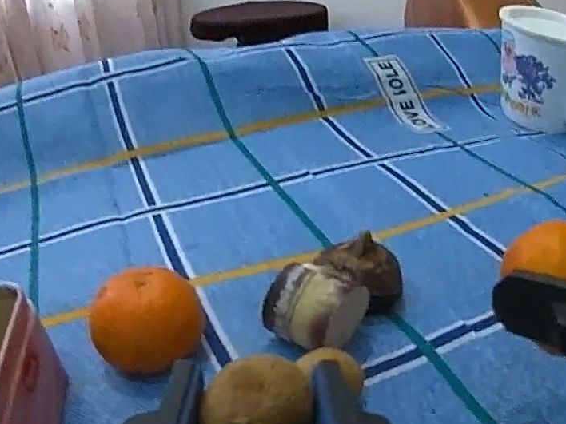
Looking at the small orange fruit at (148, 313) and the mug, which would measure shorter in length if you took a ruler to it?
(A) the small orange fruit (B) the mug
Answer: A
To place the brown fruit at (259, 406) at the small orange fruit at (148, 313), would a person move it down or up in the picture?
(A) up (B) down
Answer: A
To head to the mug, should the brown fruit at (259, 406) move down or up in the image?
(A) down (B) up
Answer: B
